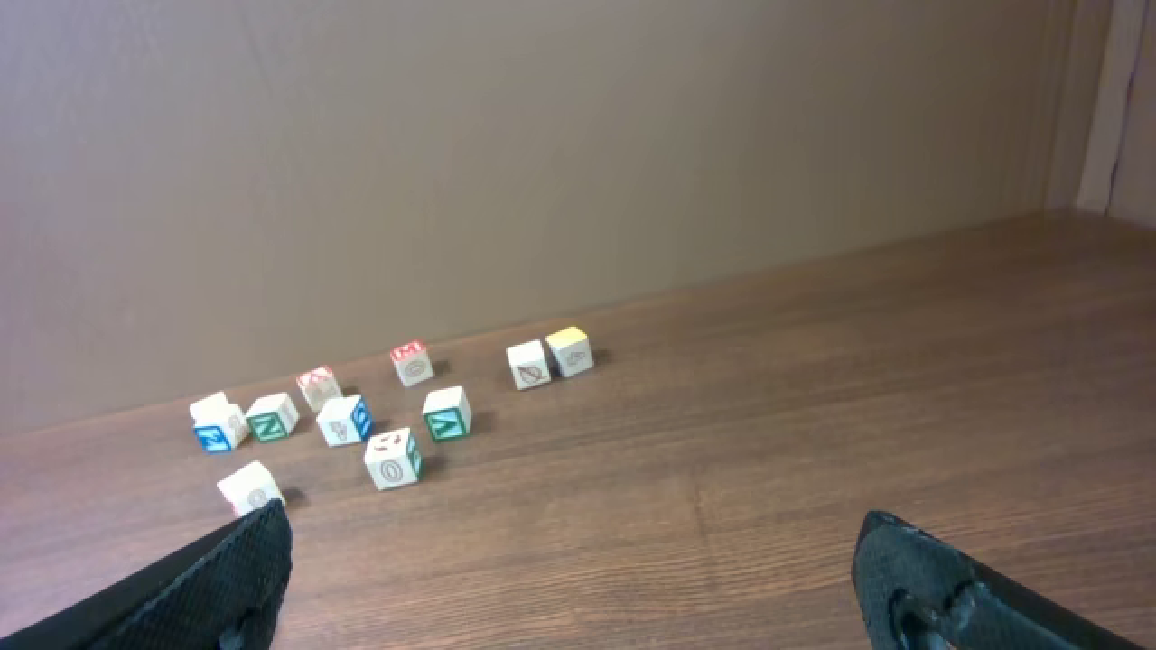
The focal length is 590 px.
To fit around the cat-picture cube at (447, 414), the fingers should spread 1.4 inches.
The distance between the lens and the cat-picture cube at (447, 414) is 17.9 inches.
